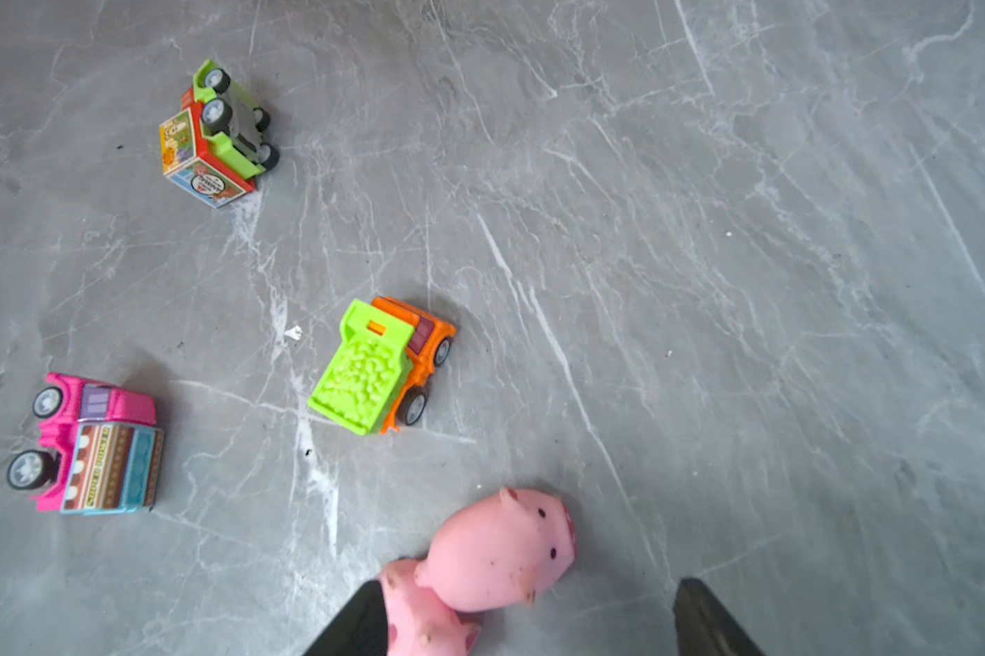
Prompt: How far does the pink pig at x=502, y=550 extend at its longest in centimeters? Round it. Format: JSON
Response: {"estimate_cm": 5}

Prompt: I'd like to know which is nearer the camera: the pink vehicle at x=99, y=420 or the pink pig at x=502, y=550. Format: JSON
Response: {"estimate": "pink pig"}

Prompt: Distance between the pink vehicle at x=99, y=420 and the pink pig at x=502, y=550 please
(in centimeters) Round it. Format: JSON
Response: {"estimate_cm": 16}

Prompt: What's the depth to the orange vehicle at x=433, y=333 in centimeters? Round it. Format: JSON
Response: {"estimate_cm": 17}

